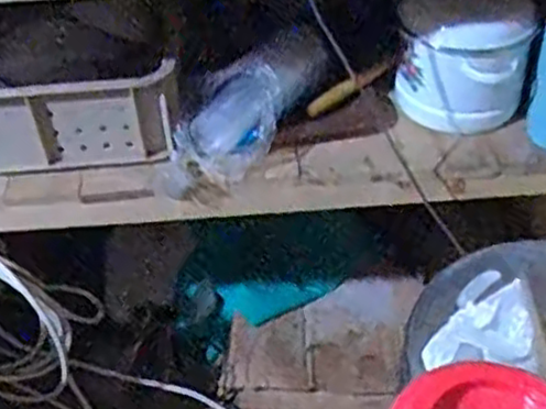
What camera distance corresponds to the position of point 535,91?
3.534 ft

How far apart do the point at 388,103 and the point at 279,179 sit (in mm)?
213

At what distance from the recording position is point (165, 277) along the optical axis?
1.383m

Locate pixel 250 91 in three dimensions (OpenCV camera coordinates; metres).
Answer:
(-0.033, -0.163, 1.107)

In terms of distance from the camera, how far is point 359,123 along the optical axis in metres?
1.157

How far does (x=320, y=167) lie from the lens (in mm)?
1090

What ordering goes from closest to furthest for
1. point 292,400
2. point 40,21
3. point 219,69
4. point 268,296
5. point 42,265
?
point 40,21 < point 219,69 < point 42,265 < point 292,400 < point 268,296

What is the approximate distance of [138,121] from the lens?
1.065 meters

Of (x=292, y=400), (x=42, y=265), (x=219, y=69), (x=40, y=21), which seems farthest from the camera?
(x=292, y=400)

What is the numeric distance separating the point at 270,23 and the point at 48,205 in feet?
1.339

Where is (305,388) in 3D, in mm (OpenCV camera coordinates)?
(57, 322, 1343)

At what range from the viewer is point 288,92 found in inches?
44.26

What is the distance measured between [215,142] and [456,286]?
0.379 m

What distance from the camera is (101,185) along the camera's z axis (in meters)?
1.092

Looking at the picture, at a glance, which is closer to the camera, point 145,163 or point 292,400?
point 145,163

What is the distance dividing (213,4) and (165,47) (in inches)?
3.38

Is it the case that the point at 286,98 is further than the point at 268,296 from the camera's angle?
No

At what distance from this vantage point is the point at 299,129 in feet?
3.762

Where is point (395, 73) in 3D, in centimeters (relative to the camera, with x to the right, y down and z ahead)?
(18.0, -19.3, 112.6)

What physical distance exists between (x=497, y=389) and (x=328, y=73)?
715 millimetres

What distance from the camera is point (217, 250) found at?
4.670 feet

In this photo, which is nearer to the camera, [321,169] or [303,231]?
[321,169]

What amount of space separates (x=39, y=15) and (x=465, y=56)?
0.570 metres
